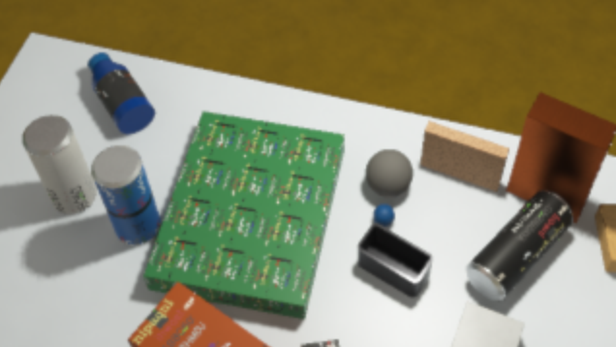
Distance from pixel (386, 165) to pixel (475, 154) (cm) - 10.3 centimeters
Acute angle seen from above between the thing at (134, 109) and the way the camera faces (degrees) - 30°
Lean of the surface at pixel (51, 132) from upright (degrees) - 90°
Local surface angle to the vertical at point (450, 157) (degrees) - 0°
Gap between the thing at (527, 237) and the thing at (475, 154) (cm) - 4.1 centimeters
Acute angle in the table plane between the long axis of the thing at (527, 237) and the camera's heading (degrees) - 48°
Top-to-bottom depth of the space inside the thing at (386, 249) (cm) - 3.6 centimeters
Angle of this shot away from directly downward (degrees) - 32°
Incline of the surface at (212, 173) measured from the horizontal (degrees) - 0°
